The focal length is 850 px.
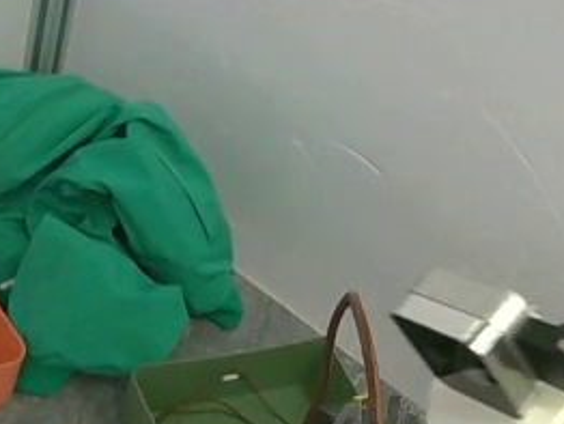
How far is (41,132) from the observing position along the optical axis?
722mm

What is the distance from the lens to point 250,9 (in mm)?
805

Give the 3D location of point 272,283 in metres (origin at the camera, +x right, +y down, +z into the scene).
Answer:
(-0.009, 0.077, 0.910)

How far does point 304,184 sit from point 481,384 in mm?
594

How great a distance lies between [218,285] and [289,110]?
0.18m

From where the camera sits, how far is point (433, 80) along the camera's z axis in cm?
72.6

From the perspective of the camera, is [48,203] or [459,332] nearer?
[459,332]

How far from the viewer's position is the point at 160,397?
687 millimetres

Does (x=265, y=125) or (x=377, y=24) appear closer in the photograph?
(x=377, y=24)

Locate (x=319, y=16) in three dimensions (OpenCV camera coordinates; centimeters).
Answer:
(3.5, -17.1, 76.7)

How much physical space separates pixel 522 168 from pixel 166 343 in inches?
12.90

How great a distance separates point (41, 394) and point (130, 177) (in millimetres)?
186

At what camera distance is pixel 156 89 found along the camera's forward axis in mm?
905

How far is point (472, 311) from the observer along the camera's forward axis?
0.803ft

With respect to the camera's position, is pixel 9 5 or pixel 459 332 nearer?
pixel 459 332

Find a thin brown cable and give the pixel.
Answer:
(367,358)

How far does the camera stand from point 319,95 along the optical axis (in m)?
0.80

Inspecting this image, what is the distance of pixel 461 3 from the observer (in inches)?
27.07
